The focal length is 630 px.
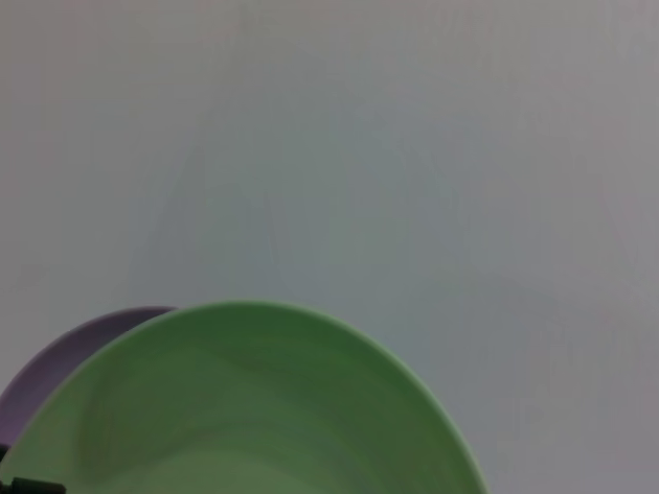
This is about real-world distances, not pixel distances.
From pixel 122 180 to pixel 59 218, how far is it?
7.1 cm

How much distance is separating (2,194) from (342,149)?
34.1 centimetres

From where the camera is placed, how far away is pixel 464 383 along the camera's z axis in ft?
1.76

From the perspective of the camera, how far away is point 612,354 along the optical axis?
0.52 m

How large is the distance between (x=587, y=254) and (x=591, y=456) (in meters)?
0.17

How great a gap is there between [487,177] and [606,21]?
184 millimetres

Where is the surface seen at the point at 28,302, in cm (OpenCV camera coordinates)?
(-28.3, 5.2, 60.6)

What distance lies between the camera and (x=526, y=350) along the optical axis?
0.54m

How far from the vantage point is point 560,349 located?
1.742 ft

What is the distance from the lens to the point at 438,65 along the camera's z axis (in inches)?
24.06

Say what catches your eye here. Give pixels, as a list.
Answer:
- plate (245, 415)

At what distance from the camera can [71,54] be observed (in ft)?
2.21

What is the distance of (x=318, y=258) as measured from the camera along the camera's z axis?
1.922 feet

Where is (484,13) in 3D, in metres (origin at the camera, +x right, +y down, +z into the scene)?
(0.150, -0.226, 0.616)

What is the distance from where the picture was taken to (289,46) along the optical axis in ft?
2.13
